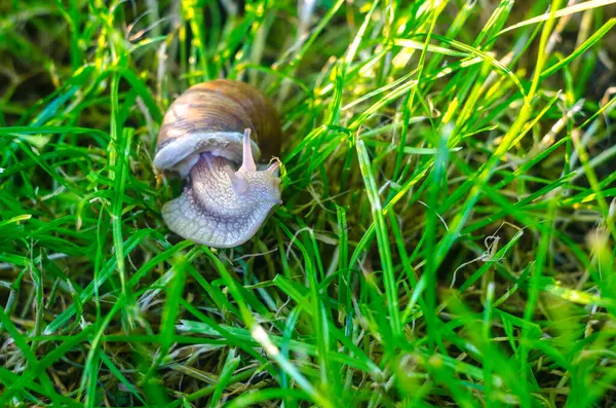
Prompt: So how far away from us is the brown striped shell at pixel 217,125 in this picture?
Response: 30 cm.

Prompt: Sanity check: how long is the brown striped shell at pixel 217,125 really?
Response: 4 cm.

